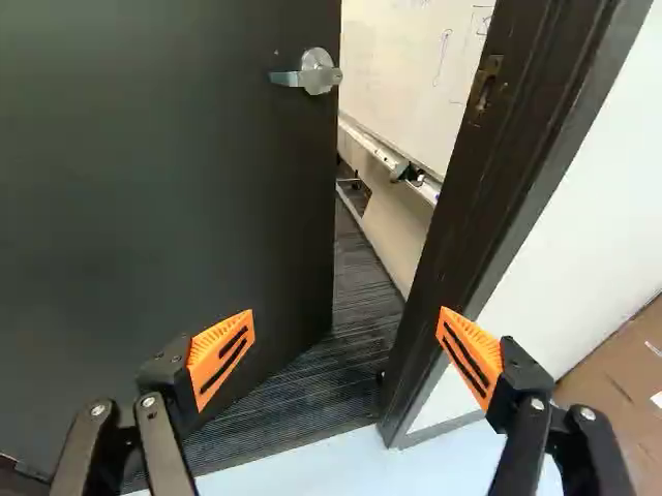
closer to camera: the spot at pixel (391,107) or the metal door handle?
Pretty sure it's the metal door handle.
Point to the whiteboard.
(414,67)
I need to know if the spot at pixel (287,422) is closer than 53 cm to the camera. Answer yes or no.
no
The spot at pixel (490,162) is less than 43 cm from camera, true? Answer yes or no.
yes
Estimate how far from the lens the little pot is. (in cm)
I can't answer that: there isn't a little pot in the photo.
